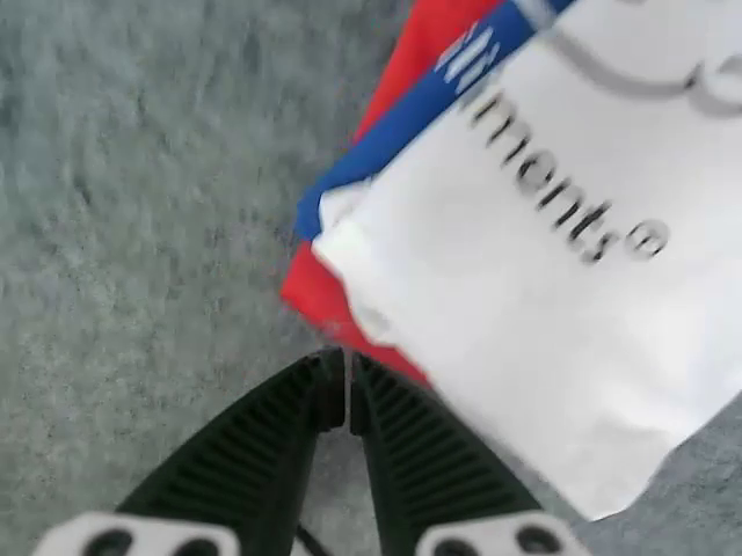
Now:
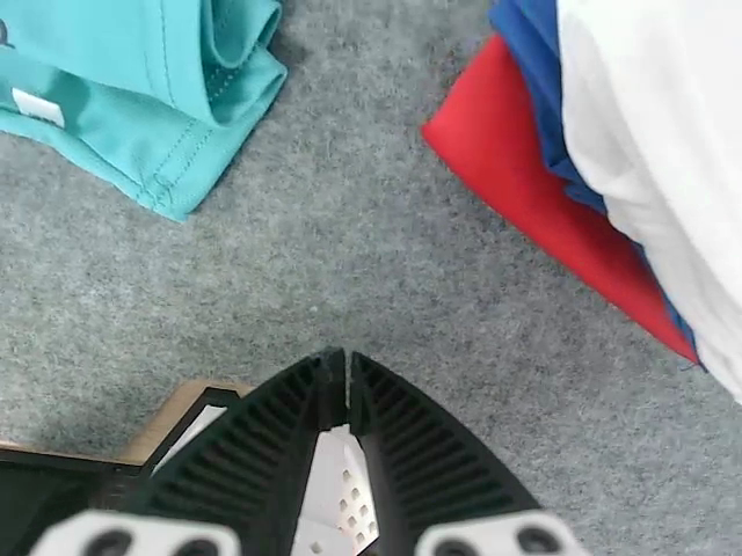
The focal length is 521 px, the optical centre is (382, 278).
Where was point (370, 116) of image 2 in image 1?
[246, 283]
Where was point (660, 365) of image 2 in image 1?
hidden
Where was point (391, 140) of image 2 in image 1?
[266, 298]
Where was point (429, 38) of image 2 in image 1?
[278, 224]
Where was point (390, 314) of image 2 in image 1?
hidden
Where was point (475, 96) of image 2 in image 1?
[308, 269]
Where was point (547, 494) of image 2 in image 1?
out of view
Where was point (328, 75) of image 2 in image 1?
[208, 261]
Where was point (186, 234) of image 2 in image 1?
[118, 394]
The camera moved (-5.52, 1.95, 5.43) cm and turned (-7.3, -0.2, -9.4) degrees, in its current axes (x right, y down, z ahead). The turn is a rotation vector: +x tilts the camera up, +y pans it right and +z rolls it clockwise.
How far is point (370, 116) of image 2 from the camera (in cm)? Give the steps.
Match in image 1: (246, 283)
Lens distortion: small
Corrected for the turn = (246, 283) rotated by (7.3, 0.2, 9.4) degrees = (253, 194)
Parallax in x = 253 - 370 = -117 px
Pixels from centre = 253 - 382 = -129 px
Depth = (focal length * move right - pixels from centre * move ahead) / parallax = (521 * (-5.52) - (-129) * 5.43) / (-117) = (-2875.92 - (-700.47)) / (-117) = -2175.45 / (-117) = 18.6 cm
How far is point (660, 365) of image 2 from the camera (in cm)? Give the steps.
Match in image 1: hidden, so can't triangulate
Depth by eye ≈ 23.0 cm
